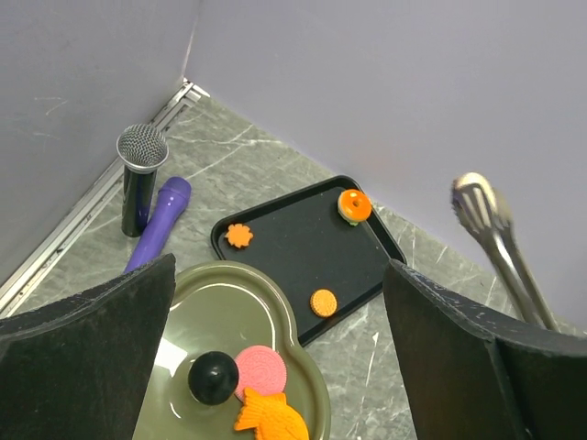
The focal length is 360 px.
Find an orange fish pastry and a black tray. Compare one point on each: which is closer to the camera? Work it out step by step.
Orange fish pastry: at (268, 414), depth ≈ 25.3 cm
Black tray: at (304, 247), depth ≈ 65.8 cm
Comparison: 25.3 < 65.8
Closer to the camera: orange fish pastry
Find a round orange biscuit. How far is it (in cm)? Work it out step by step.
Pixel: (323, 302)
Opposite edges: (317, 290), (330, 315)
Apparent size = sqrt((330 - 317)^2 + (315 - 290)^2) = 28 px
Real size ≈ 4.8 cm
Depth = focal length * real size / apparent size = 360 * 4.8 / 28 = 61.7 cm
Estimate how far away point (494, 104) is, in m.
0.56
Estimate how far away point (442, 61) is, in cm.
54.1
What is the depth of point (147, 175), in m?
0.41
